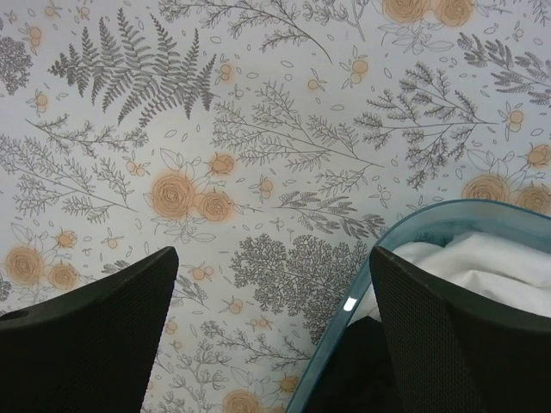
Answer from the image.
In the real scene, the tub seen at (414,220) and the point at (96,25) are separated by 13 inches, point to point.
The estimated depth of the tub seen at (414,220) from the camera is 9 inches.
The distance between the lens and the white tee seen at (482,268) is 9 inches.
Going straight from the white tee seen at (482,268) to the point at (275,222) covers 7 inches.
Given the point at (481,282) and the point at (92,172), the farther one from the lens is the point at (92,172).
